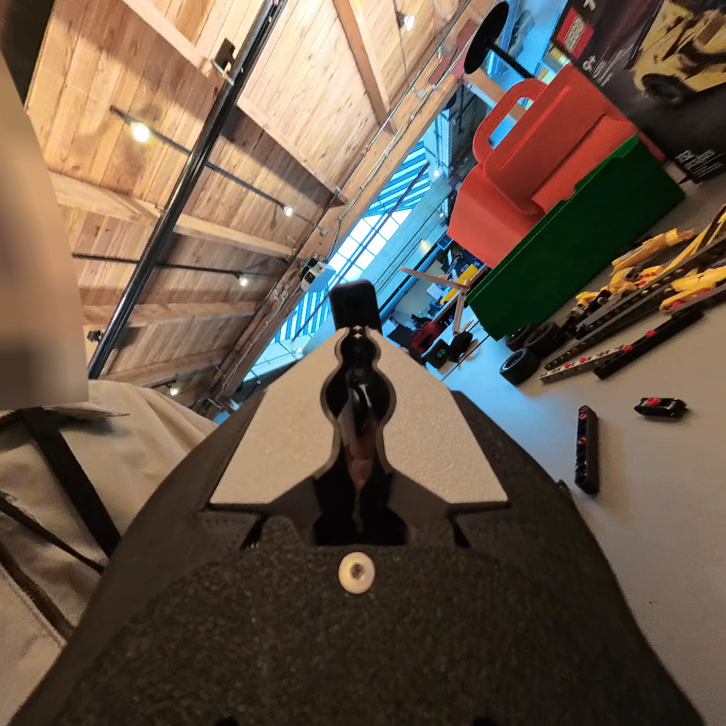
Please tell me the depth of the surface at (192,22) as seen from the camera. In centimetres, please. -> 218.1 cm
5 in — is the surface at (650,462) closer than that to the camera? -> no
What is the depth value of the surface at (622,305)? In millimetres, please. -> 276 mm
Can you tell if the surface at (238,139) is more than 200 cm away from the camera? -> yes
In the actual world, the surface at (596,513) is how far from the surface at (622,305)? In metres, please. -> 0.209 m
